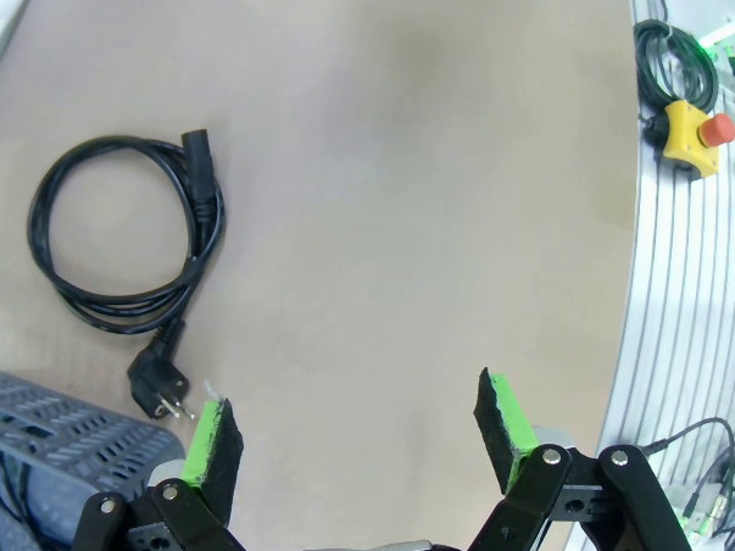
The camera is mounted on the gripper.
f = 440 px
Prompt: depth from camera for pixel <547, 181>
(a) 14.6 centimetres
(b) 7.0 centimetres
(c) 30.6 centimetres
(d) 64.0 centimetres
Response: c

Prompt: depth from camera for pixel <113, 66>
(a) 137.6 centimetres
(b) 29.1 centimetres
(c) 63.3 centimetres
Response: b

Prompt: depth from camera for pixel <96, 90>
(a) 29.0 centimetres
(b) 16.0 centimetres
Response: a

